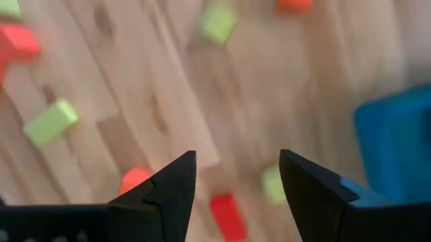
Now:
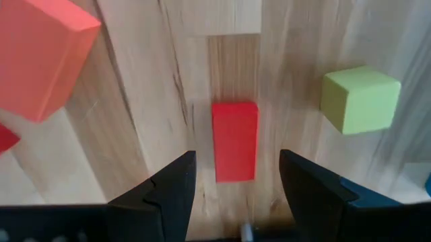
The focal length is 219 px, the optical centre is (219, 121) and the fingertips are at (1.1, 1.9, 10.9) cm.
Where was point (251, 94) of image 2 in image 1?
[228, 189]
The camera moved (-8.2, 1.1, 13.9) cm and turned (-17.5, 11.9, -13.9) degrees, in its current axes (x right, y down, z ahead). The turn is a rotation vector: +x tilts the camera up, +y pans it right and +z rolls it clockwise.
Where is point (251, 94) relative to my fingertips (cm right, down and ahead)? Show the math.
Same point in image 1: (228, 189)
Lens distortion: small
With the camera's turn undone = (228, 189) rotated by (17.5, -11.9, 13.9) degrees = (175, 116)
Shift in x = 175 - 251 = -76 px
Pixels from centre = 175 - 219 = -44 px
Depth = (focal length * move right - pixels from centre * move ahead) / shift = (219 * (-8.2) - (-44) * 13.9) / (-76) = (-1795.8 - (-611.6)) / (-76) = -1184.2 / (-76) = 15.6 cm
Right of the camera = (x - centre x) * depth / focal length = (251 - 219) * 15.6 / 219 = 2.3 cm
Down from the camera = (y - centre y) * depth / focal length = (94 - 121) * 15.6 / 219 = -1.9 cm
Offset = (right, down, depth) - fingertips = (2.3, -1.9, 15.6) - (1.1, 1.9, 10.9) = (1.2, -3.8, 4.7) cm
Would closing now pinch that exact spot? no
